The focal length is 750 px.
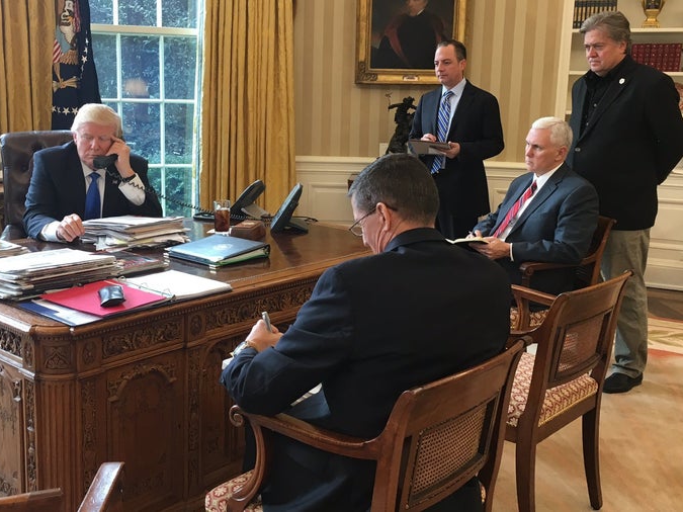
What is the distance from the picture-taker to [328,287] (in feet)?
4.78

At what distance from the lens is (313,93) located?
5503 millimetres

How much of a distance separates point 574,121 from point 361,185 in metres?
2.30

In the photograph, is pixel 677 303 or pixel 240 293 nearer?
pixel 240 293

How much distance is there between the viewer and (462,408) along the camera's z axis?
1463 mm

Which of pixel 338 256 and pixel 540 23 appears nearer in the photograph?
pixel 338 256

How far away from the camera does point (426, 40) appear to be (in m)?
5.34

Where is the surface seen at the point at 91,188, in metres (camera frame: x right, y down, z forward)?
(-0.97, -0.26, 2.93)

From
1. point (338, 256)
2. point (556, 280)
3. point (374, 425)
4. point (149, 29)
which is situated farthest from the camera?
point (149, 29)

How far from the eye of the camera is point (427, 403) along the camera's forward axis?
136cm

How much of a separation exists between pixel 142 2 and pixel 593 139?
3.11 m

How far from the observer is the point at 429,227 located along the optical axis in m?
1.60

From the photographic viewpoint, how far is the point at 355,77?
5438 mm

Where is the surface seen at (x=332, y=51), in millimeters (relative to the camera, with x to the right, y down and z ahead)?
(-66, -1480, 5441)

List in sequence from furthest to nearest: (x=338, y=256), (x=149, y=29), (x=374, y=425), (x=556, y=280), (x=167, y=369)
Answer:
(x=149, y=29), (x=556, y=280), (x=338, y=256), (x=167, y=369), (x=374, y=425)

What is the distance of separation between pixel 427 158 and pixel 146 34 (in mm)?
2146

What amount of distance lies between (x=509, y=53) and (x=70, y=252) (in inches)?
157

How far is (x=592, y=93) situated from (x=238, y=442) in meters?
2.31

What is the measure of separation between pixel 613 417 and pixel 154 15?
3.78 m

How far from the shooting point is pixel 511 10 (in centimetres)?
534

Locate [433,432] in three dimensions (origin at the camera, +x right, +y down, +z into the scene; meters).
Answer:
(0.18, 0.34, 1.45)

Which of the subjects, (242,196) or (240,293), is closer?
(240,293)

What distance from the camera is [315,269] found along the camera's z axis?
2458mm
